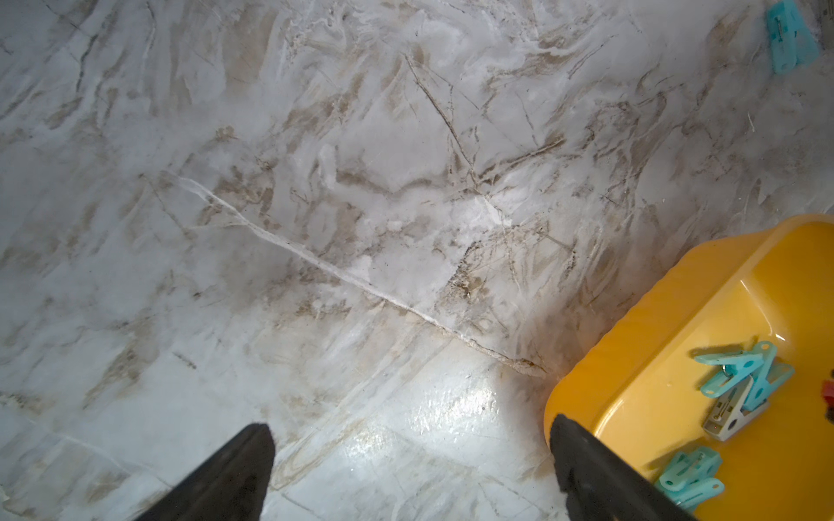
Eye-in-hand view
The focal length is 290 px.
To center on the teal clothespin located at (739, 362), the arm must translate right.
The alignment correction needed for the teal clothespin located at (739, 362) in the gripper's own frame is 26.9 cm to the right and 8.3 cm down.
